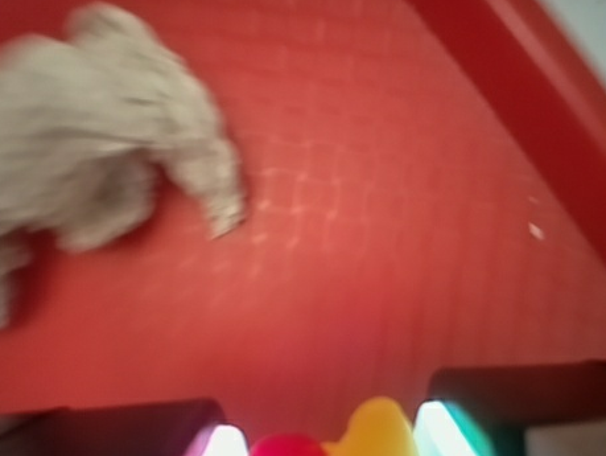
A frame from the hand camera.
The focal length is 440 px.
- Quick one: depth of the surface at (285, 313) (inches)? Number only.
= 4.2
- Could you tell me how far apart the surface at (436, 106) and the surface at (258, 131) really are (inches)? Number only.
= 1.7
- Is distance camera to the surface at (258, 131) smaller than 2 in? (Y/N)
= N
- Distance from the surface at (585, 44) to the surface at (285, 313) (inches)? Number only.
= 4.2
